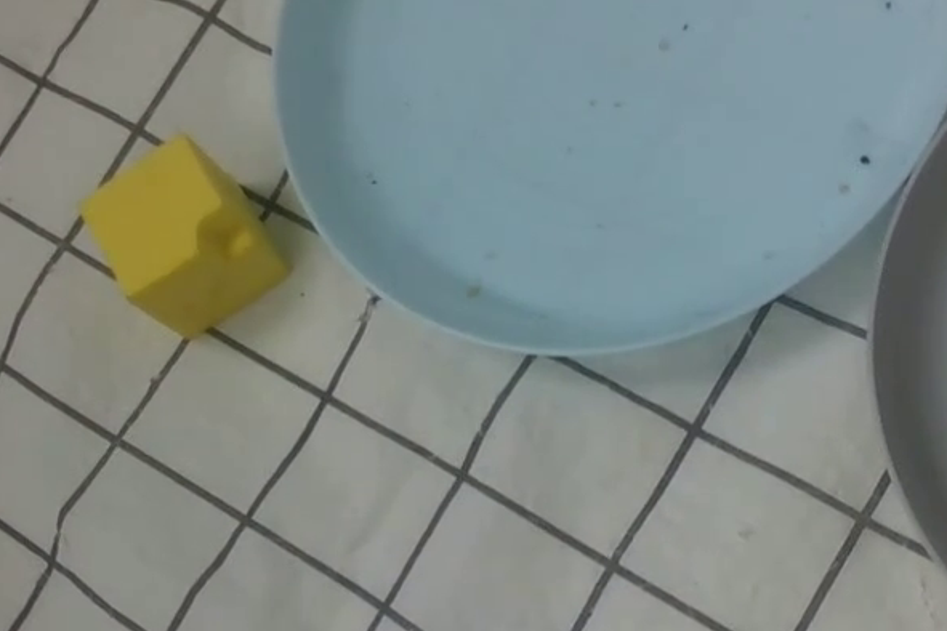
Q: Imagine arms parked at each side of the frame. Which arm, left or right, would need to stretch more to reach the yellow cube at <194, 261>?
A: right
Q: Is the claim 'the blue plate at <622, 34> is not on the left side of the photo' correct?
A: yes
